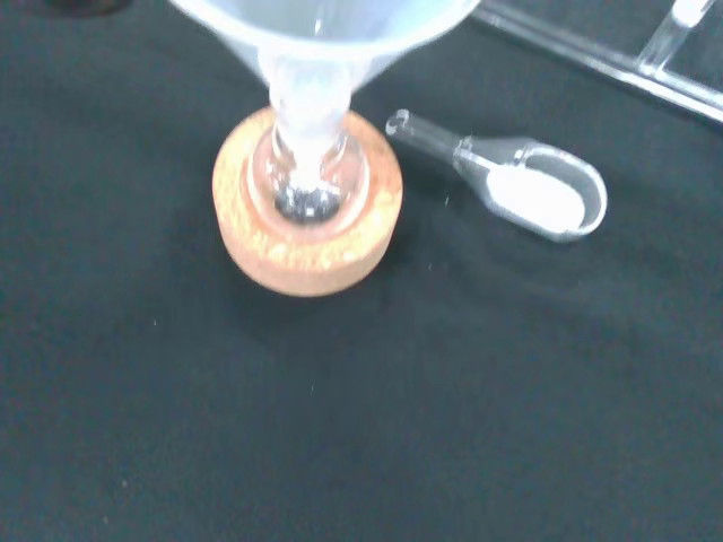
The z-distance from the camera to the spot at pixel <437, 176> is 32.7 cm.
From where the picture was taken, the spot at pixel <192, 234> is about 30.3 cm away.
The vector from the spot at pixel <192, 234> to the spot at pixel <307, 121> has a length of 9.9 cm.
